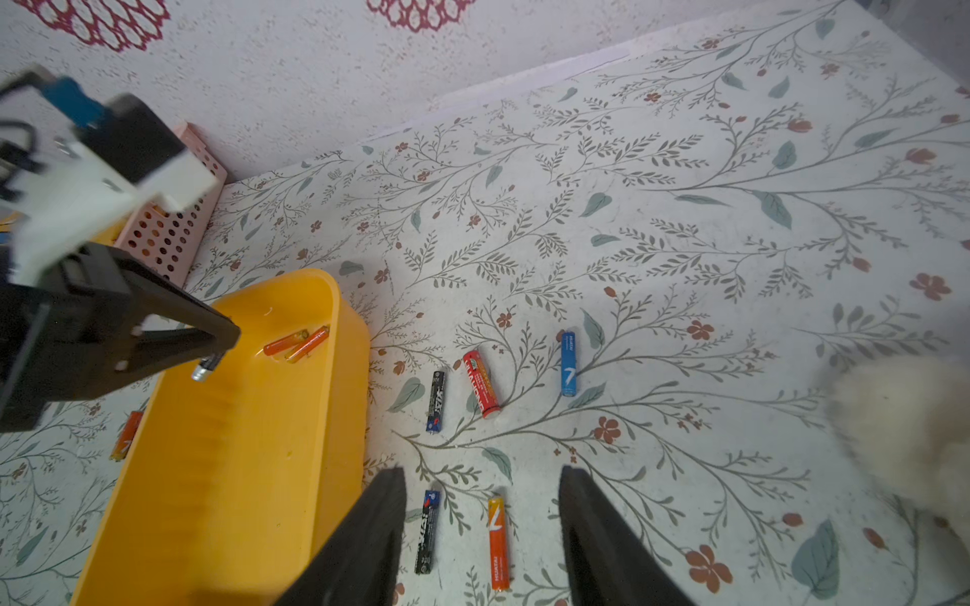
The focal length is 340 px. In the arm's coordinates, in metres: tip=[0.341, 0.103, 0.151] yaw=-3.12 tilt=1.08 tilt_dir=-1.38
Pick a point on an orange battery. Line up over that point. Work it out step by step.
Orange battery: pixel (496, 503)
Where the gripper would land: (554, 518)
Offset right in the picture ≈ -0.034 m
Offset up in the picture ≈ 0.008 m
Picture right, in the arm's axes = (cos(yaw), sin(yaw)) = (cos(-3.12), sin(-3.12)) = (-1.000, -0.022)
Picture up, in the arm's axes = (-sin(yaw), cos(yaw)) = (0.022, -1.000)
Move = offset right × picture right + offset up × picture up = -0.034 × (-1.000, -0.022) + 0.008 × (0.022, -1.000) = (0.034, -0.007) m
Goal = tip + move = (0.341, 0.103) + (0.034, -0.007) = (0.375, 0.096) m
Length of the move = √(0.034² + (-0.007)²) = 0.035 m
Lined up before the move (within 0.02 m)? 0.035 ≥ 0.02, so no
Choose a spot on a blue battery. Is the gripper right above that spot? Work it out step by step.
Blue battery: pixel (567, 335)
Where the gripper would land: (554, 518)
Offset right in the picture ≈ 0.023 m
Offset up in the picture ≈ 0.106 m
Picture right, in the arm's axes = (cos(yaw), sin(yaw)) = (cos(-3.12), sin(-3.12)) = (-1.000, -0.022)
Picture up, in the arm's axes = (-sin(yaw), cos(yaw)) = (0.022, -1.000)
Move = offset right × picture right + offset up × picture up = 0.023 × (-1.000, -0.022) + 0.106 × (0.022, -1.000) = (-0.021, -0.107) m
Goal = tip + move = (0.341, 0.103) + (-0.021, -0.107) = (0.320, -0.004) m
Length of the move = √((-0.021)² + (-0.107)²) = 0.109 m
Lined up (within 0.02 m)? 0.109 ≥ 0.02, so no
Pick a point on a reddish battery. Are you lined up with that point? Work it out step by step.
Reddish battery: pixel (486, 398)
Where the gripper would land: (554, 518)
Offset right in the picture ≈ -0.038 m
Offset up in the picture ≈ 0.068 m
Picture right, in the arm's axes = (cos(yaw), sin(yaw)) = (cos(-3.12), sin(-3.12)) = (-1.000, -0.022)
Picture up, in the arm's axes = (-sin(yaw), cos(yaw)) = (0.022, -1.000)
Move = offset right × picture right + offset up × picture up = -0.038 × (-1.000, -0.022) + 0.068 × (0.022, -1.000) = (0.039, -0.067) m
Goal = tip + move = (0.341, 0.103) + (0.039, -0.067) = (0.380, 0.036) m
Length of the move = √(0.039² + (-0.067)²) = 0.078 m
Lined up (within 0.02 m)? 0.078 ≥ 0.02, so no
